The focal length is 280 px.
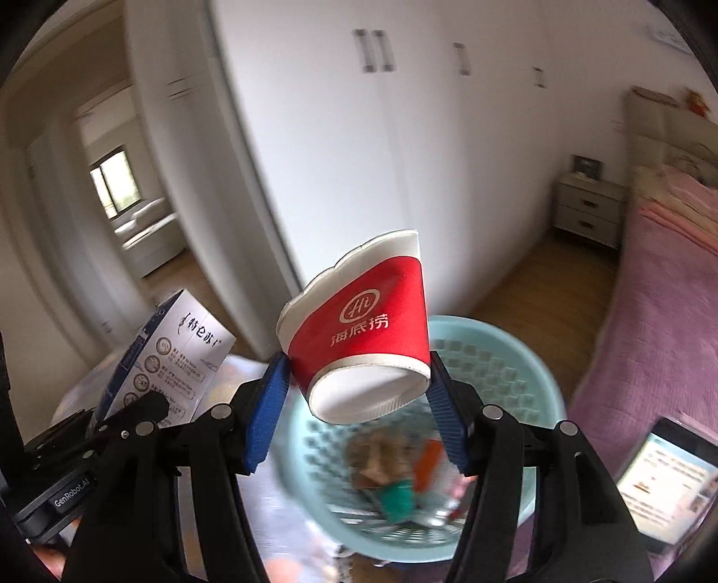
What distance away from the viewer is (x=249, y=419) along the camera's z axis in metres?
0.07

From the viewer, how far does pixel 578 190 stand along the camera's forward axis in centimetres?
121.3

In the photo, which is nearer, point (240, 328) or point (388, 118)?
point (388, 118)

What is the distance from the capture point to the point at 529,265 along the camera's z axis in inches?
54.30

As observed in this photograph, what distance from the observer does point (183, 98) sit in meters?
0.67

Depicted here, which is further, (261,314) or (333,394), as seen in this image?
(261,314)

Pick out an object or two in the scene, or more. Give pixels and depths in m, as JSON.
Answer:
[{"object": "basket", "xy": [533, 358], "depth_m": 0.235}, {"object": "cup", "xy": [363, 332], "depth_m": 0.094}]

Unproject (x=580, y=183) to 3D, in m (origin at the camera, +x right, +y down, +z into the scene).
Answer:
(1.399, -0.681, 1.222)

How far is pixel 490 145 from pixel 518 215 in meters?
0.47

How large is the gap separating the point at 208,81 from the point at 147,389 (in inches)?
23.54

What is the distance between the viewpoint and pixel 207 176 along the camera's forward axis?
859 millimetres

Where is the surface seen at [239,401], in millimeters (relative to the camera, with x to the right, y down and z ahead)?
(-40, 37, 82)

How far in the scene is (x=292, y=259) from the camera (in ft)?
1.85

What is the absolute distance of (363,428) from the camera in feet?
1.18

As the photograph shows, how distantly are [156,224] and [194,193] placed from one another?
10.796 ft

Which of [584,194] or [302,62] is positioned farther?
[584,194]

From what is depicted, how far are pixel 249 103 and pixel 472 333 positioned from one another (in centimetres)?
50.3

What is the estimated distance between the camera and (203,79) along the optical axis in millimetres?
414
